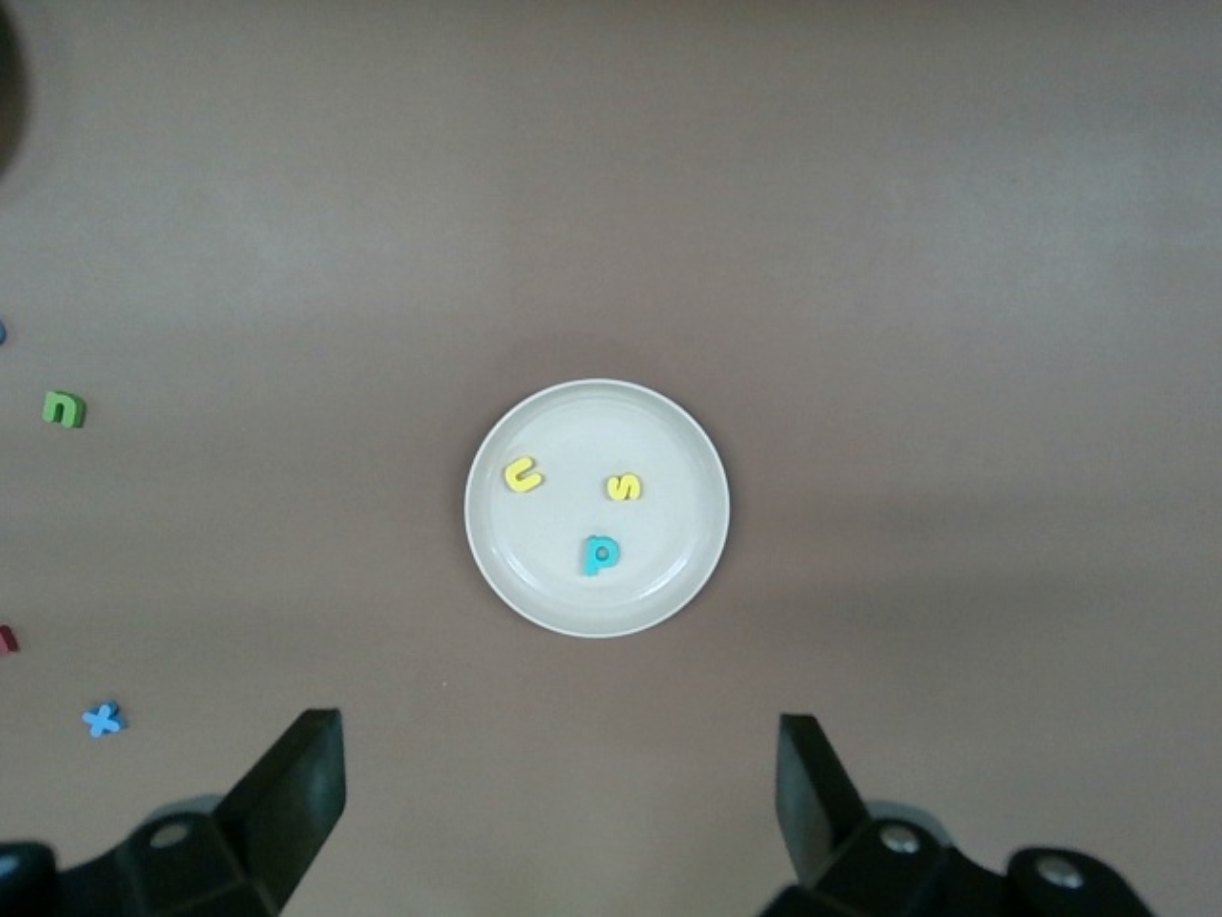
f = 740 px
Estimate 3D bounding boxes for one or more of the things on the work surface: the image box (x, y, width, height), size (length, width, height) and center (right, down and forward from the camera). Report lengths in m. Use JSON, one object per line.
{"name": "white plate", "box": [464, 380, 265, 258], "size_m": [0.192, 0.191, 0.016], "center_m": [-0.011, 0.040, 0.568]}

